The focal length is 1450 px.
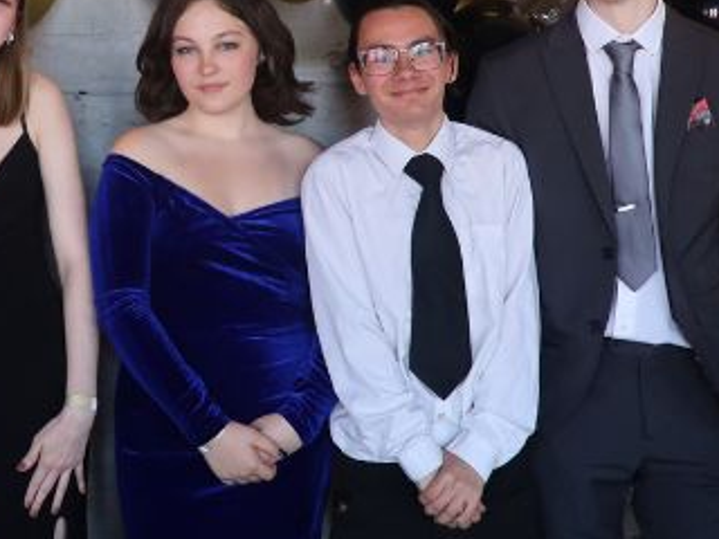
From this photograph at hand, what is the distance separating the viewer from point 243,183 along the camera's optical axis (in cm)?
247

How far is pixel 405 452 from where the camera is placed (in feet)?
7.67

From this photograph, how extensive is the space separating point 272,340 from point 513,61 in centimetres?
62

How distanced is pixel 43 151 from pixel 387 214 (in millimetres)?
605

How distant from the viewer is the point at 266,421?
2414mm

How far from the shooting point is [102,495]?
3.17 meters

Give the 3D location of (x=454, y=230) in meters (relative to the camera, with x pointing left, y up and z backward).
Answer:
(-0.15, 0.07, -2.38)

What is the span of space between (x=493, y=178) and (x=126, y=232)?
1.98 feet

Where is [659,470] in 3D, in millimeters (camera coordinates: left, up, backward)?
(-465, -314, -2465)

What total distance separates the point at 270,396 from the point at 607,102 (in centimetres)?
73

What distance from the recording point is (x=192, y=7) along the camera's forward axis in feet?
8.11

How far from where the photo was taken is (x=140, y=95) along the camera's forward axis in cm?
259

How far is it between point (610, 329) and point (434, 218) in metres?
0.33

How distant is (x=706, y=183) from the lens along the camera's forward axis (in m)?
2.43

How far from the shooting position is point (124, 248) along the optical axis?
241 cm

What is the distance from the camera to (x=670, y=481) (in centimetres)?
246

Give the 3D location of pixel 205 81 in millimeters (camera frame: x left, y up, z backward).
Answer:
(261, 319, -2452)

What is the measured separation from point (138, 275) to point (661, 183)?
2.81ft
